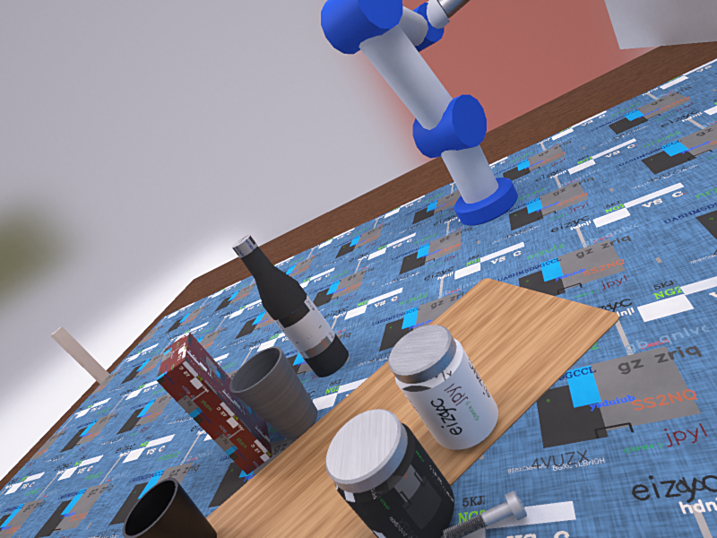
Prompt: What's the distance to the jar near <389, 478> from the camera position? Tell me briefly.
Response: Depth: 34.0 cm.

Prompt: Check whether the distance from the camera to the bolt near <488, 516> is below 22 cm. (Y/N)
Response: N

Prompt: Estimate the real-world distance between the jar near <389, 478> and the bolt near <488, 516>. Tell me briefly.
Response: Best guess: 8.5 cm.

